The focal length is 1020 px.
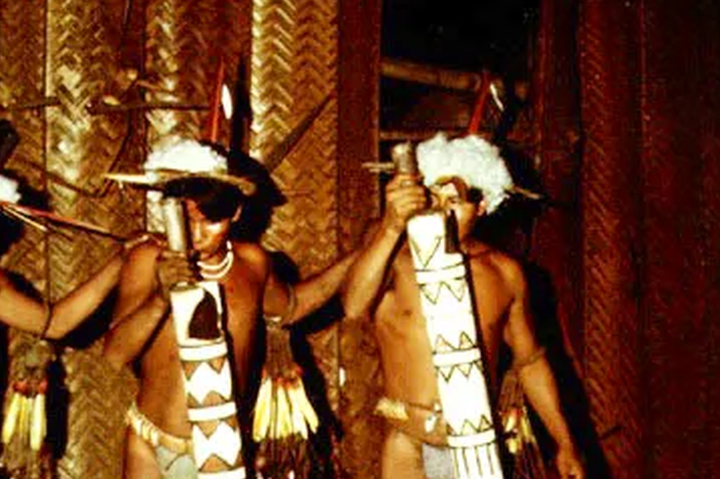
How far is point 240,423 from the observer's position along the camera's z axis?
13.5ft

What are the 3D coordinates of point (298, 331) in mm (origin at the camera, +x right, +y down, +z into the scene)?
(-342, 509, 5636)

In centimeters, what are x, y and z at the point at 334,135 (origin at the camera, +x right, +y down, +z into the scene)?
(-14, -56, 572)

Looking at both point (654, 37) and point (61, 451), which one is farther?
point (654, 37)

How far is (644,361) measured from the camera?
6.25 metres

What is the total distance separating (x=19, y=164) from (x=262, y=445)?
79.5 inches

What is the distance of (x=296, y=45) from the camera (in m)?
5.72

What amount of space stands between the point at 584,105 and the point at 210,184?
2928 millimetres

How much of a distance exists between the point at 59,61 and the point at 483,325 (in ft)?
8.64

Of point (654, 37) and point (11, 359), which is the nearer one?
point (11, 359)

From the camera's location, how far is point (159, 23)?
556 cm

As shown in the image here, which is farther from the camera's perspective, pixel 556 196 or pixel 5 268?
pixel 556 196

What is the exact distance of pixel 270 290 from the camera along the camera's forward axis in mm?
4512

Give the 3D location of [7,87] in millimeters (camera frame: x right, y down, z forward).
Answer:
(-1839, -788, 5302)

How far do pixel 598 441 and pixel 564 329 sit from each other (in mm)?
703

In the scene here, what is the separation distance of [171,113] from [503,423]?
7.78 ft

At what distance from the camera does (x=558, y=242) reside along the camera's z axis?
6180 mm

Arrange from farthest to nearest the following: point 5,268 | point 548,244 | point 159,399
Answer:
point 548,244 > point 5,268 > point 159,399

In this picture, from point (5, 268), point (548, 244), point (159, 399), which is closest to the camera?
point (159, 399)

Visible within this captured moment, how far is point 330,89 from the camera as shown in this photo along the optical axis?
5746mm

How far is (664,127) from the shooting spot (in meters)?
6.38

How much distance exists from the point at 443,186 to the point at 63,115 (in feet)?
7.06

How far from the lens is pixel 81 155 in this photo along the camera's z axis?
17.6 feet
